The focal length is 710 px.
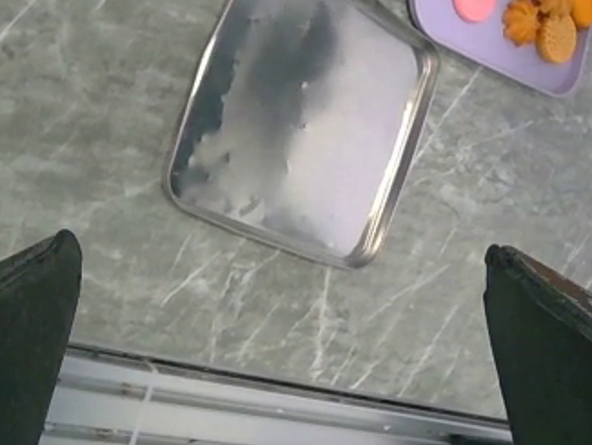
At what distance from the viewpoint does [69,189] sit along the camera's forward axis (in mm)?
414

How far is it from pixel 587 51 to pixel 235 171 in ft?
1.304

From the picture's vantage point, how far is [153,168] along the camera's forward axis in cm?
44.0

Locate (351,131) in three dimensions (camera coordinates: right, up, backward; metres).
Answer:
(0.041, 0.067, -0.520)

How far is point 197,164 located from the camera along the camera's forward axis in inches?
17.94

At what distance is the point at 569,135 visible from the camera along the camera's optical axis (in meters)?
0.670

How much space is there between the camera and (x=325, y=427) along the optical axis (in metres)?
0.553

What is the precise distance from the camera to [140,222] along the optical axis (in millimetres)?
442

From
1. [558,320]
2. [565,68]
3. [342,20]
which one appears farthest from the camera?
[565,68]

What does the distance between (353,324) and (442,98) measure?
7.60 inches

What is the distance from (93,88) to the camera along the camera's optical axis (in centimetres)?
41.2

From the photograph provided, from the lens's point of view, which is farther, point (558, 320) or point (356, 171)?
point (356, 171)

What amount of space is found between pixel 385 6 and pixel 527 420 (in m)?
0.442

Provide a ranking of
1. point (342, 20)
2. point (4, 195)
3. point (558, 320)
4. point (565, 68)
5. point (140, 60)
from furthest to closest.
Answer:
1. point (565, 68)
2. point (342, 20)
3. point (140, 60)
4. point (4, 195)
5. point (558, 320)

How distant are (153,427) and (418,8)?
351 mm

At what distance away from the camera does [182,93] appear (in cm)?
44.3

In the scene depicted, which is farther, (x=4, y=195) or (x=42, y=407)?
(x=4, y=195)

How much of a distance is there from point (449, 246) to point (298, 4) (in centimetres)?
24.4

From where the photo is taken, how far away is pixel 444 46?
555 millimetres

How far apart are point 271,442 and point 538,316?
0.437 meters

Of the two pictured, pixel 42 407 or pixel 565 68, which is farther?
pixel 565 68

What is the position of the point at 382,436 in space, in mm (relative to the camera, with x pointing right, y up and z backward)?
(70, -173, -590)

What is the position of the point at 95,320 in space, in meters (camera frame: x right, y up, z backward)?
(-0.121, -0.059, -0.436)
